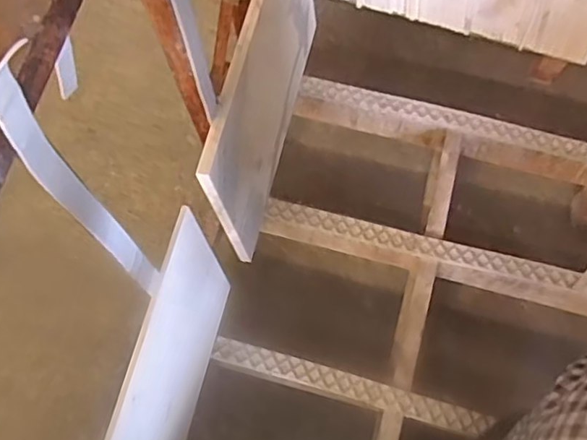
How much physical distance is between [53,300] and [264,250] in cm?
48.8

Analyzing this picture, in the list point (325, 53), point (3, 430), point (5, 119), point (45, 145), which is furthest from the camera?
point (325, 53)

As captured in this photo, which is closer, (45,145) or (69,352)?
(45,145)

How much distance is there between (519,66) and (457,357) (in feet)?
2.722

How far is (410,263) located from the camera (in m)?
1.185

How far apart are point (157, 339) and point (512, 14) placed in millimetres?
1028

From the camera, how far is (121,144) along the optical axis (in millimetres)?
1425

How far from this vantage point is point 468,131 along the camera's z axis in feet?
4.312

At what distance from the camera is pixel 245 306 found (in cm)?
120.6

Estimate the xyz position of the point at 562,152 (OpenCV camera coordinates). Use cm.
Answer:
(54.5, -12.2, 130.6)

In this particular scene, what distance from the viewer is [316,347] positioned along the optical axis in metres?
1.198

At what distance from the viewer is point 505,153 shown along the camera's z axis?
1.345 metres

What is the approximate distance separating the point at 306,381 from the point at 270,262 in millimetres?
315

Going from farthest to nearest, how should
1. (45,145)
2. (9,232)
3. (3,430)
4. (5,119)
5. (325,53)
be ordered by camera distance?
(325,53)
(9,232)
(3,430)
(45,145)
(5,119)

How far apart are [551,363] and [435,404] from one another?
0.291 meters

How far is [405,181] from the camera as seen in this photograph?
4.793ft

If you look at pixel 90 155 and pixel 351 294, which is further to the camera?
pixel 90 155

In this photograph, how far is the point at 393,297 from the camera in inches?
50.01

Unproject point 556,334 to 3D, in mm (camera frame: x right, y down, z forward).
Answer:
(556, 257, 1278)

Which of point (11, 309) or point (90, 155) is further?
point (90, 155)

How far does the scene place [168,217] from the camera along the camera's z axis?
1338mm

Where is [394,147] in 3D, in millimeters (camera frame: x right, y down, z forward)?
(226, -153, 1433)

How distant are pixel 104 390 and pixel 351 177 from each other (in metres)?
0.776
